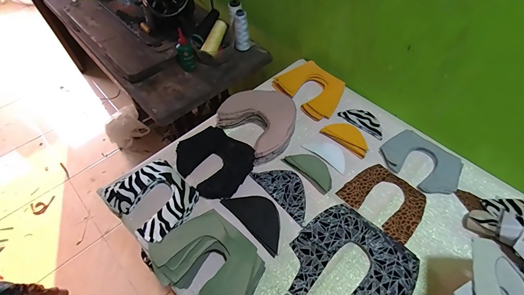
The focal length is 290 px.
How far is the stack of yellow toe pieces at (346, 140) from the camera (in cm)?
65.4
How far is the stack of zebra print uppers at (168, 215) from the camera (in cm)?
56.6
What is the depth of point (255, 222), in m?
0.549
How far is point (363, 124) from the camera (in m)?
0.680
